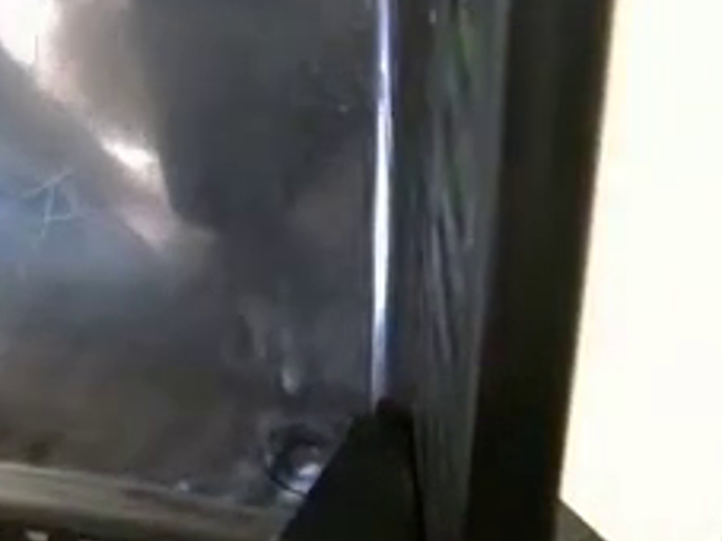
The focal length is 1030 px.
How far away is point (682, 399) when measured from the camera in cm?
20.7

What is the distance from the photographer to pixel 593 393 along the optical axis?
0.203 metres

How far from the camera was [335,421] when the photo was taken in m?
0.154

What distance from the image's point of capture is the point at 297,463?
0.505 ft

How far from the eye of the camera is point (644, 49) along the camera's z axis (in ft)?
0.691
